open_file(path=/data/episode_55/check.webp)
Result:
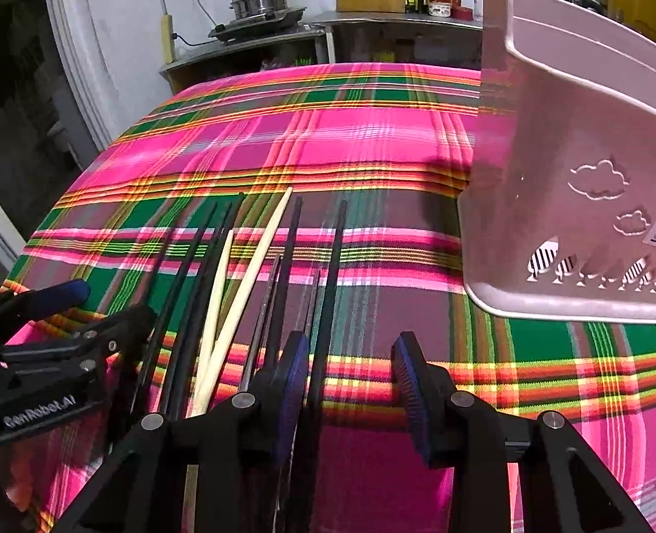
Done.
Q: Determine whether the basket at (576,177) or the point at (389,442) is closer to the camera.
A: basket at (576,177)
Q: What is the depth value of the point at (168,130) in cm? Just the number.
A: 34.4
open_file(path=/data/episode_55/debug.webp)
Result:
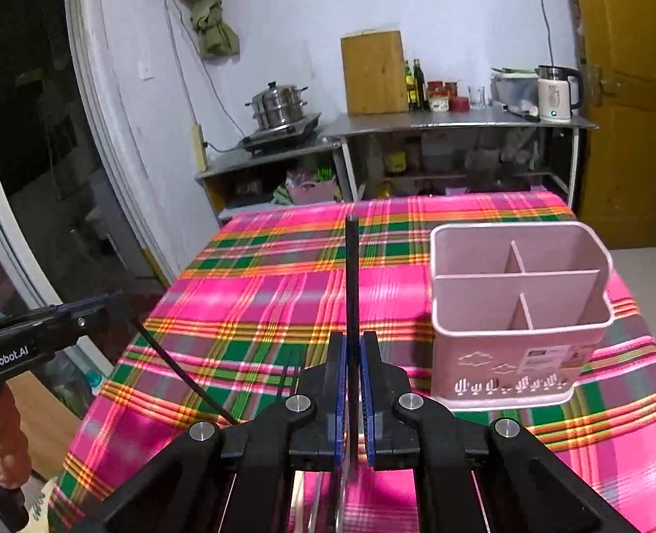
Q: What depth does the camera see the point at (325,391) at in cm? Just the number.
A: 8.6
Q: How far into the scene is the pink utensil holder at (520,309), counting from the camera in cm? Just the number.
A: 21.0
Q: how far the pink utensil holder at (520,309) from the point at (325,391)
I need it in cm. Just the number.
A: 19.6
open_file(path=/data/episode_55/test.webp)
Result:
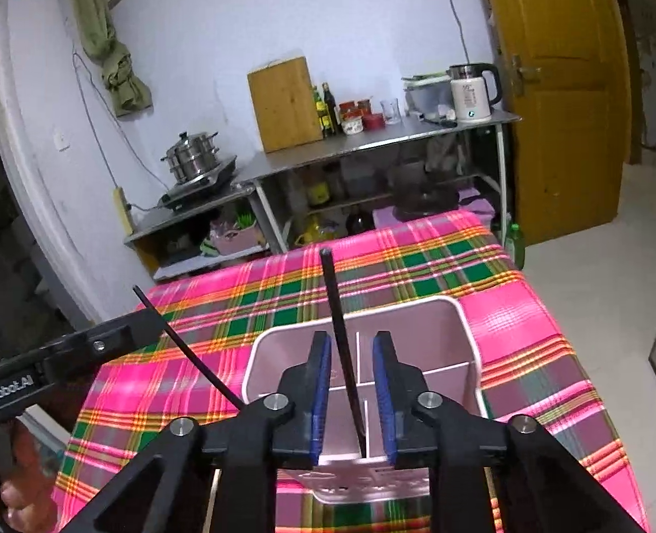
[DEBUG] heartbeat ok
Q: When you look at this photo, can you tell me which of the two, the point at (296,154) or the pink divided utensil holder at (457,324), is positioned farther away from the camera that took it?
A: point at (296,154)
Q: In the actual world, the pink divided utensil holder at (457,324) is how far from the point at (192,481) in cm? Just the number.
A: 18.0
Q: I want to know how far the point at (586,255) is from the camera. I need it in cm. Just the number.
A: 120.2
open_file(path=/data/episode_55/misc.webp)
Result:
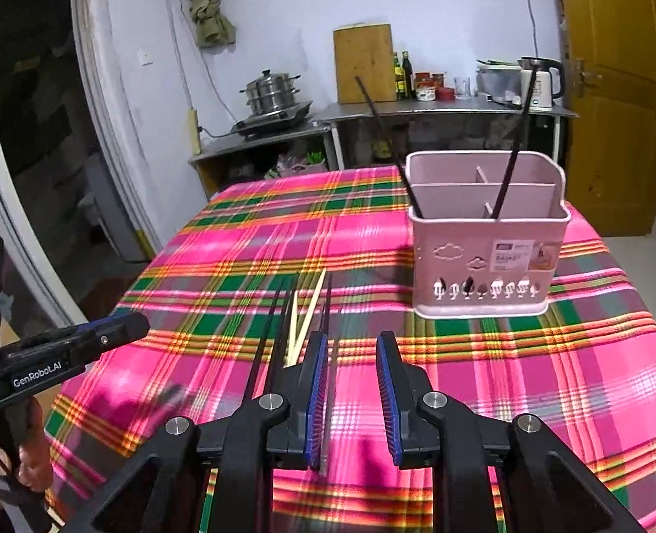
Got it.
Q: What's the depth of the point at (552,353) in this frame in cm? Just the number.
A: 22.2
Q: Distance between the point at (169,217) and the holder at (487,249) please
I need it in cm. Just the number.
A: 145.8
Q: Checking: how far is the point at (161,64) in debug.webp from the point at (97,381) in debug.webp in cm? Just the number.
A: 137.8
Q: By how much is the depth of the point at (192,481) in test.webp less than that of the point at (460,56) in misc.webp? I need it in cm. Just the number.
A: 119.2
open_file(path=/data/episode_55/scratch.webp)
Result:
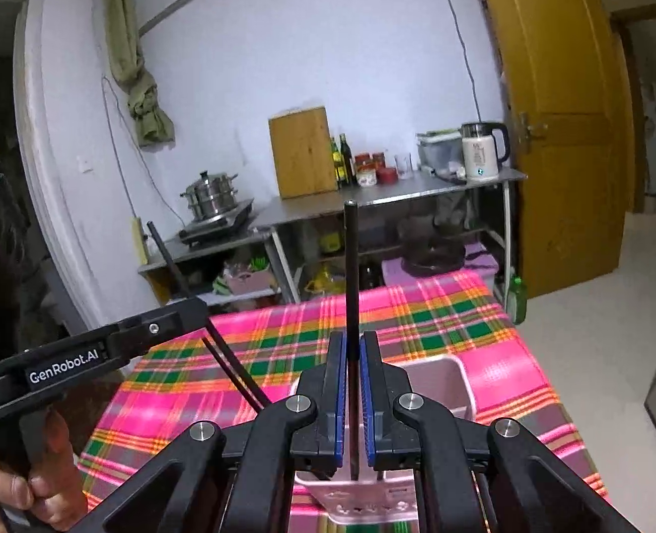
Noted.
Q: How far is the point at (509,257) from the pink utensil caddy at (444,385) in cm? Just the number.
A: 125.4
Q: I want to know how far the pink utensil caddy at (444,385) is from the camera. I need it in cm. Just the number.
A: 25.2
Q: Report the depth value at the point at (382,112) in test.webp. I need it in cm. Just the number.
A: 137.2
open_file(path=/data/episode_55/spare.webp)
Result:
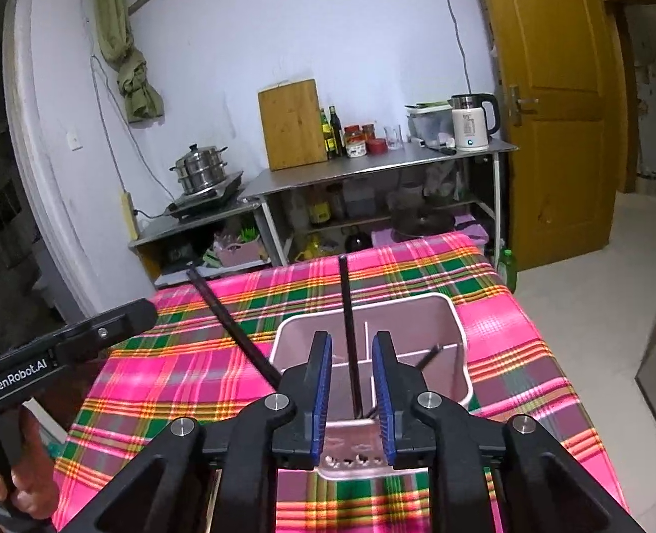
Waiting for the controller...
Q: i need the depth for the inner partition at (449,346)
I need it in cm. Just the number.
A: 22.1
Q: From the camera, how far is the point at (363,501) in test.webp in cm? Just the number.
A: 21.3
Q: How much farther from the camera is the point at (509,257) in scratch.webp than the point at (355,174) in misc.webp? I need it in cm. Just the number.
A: 59.7
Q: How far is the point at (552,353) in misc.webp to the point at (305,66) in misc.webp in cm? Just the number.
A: 176.6
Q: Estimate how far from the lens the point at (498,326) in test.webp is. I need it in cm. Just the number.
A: 31.7
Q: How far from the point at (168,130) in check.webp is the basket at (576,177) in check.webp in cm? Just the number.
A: 42.7
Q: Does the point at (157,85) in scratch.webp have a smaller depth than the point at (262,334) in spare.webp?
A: No
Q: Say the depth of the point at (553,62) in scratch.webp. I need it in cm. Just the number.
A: 90.0
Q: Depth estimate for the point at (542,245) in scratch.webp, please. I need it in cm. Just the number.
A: 129.1
